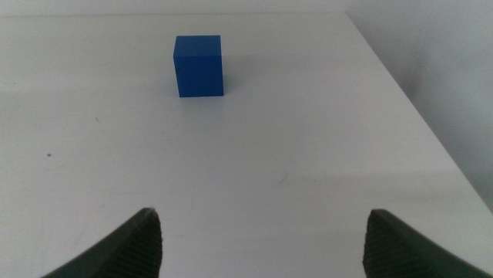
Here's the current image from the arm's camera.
**Hey, how wide's the blue cube at pixel (199, 66) (inches)? Number only.**
1.9

**How far into the scene is the blue cube at pixel (199, 66), counting from the camera (inches)? Number only.**
14.6

